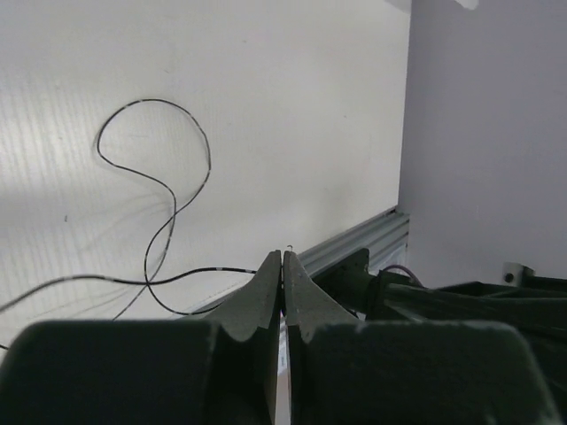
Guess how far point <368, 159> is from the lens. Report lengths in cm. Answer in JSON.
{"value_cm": 60.0}
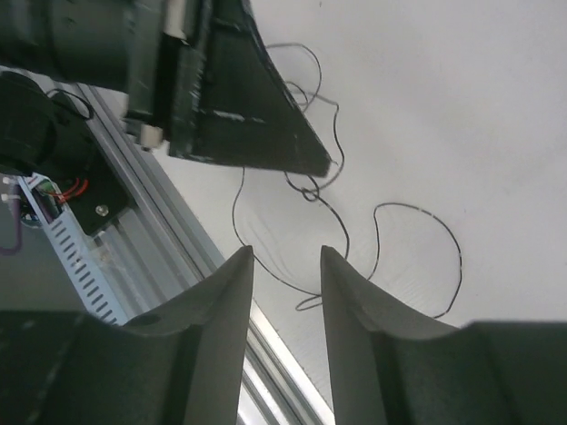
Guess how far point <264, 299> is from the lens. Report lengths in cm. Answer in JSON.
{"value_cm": 37.5}
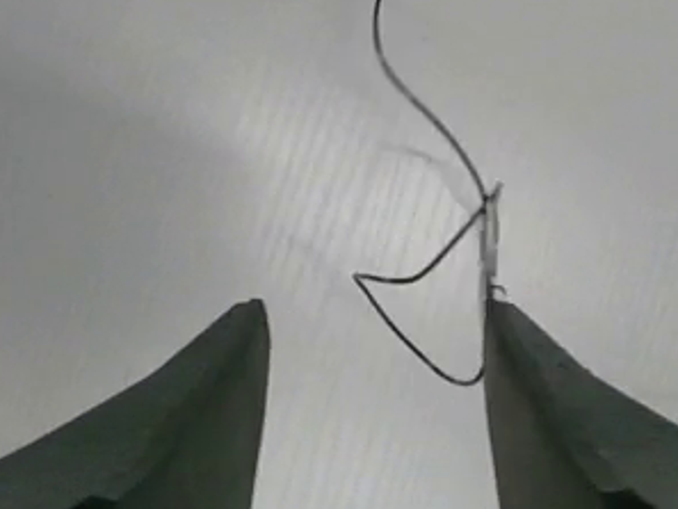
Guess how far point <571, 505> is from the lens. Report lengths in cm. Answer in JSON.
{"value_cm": 9.8}
